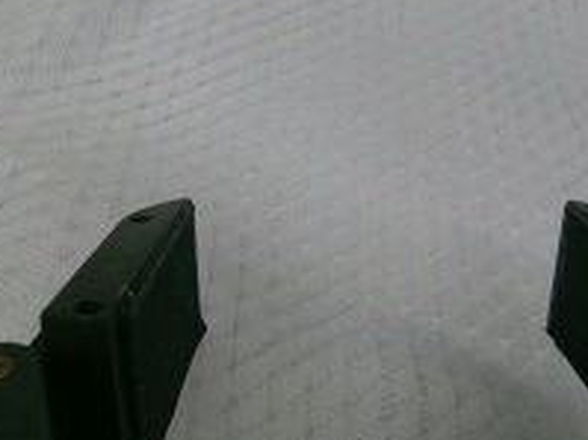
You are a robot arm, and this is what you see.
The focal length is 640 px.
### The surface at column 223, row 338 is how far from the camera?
117 mm

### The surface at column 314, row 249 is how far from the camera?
128 mm

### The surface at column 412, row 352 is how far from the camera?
116 mm

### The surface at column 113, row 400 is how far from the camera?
67 mm

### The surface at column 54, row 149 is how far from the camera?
140 mm

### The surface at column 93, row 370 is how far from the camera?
67 mm

